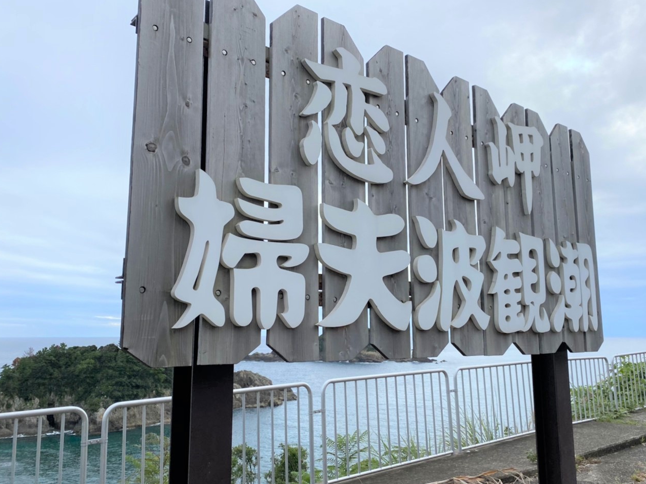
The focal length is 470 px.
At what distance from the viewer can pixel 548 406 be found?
7.71ft

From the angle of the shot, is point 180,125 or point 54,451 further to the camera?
point 54,451

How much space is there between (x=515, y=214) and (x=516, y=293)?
41 cm

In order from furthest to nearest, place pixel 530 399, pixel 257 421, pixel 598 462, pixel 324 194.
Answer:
pixel 530 399
pixel 598 462
pixel 257 421
pixel 324 194

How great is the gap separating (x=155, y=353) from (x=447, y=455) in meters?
4.23

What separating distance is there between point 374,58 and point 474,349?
1270 mm

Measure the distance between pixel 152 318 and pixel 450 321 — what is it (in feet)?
3.78

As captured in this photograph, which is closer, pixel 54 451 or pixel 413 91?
pixel 413 91

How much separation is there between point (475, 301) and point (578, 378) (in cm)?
566

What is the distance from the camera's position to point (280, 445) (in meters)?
3.81

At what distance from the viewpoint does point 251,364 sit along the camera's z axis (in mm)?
2013

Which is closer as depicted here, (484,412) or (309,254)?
(309,254)

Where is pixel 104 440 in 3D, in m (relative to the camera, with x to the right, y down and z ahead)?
(-1.26, 1.15, 2.78)

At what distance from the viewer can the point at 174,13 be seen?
1.41m

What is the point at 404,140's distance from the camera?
194 cm

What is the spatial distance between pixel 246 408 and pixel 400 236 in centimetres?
221

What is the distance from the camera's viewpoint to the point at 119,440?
745cm

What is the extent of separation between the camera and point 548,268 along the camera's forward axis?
241cm

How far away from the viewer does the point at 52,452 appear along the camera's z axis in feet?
26.8

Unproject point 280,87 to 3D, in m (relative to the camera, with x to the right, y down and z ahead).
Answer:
(-0.14, -0.52, 1.58)

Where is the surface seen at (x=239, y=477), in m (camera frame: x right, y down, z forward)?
(-0.77, 2.18, 4.40)

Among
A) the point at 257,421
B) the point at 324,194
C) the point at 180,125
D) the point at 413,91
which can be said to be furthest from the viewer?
the point at 257,421

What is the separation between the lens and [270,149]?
1.52 metres
